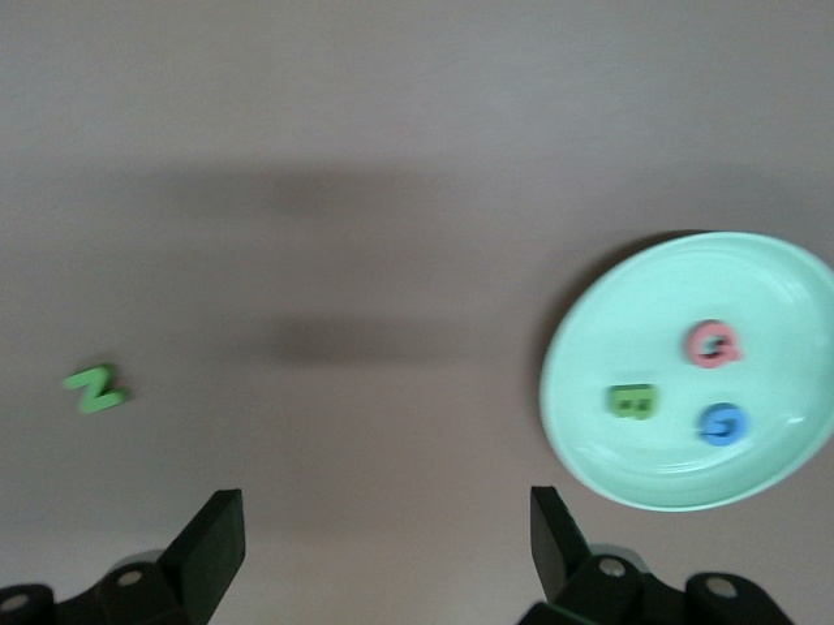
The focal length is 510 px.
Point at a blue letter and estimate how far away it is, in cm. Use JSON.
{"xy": [721, 422], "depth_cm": 34.7}
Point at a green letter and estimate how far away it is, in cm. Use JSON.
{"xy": [633, 400], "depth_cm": 34.3}
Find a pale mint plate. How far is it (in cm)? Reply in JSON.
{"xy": [574, 430], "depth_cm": 34.7}
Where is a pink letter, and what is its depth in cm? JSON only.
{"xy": [713, 344], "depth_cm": 33.3}
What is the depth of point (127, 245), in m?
0.320
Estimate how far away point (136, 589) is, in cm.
10.0
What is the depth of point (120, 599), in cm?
9.7
